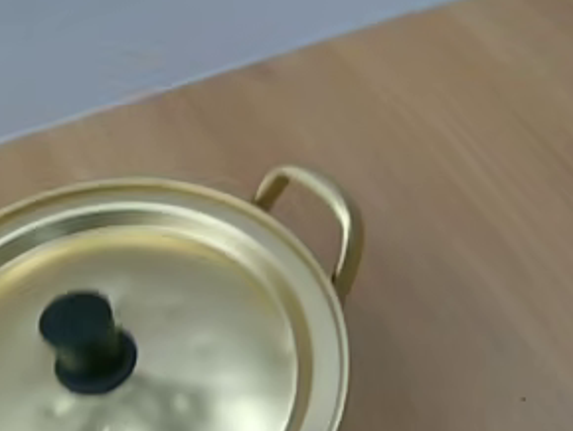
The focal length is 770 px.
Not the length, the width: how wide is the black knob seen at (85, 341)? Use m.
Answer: 0.022 m.
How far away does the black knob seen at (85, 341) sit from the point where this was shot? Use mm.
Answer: 232 mm.
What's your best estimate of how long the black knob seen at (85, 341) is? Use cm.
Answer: 3.3 cm.
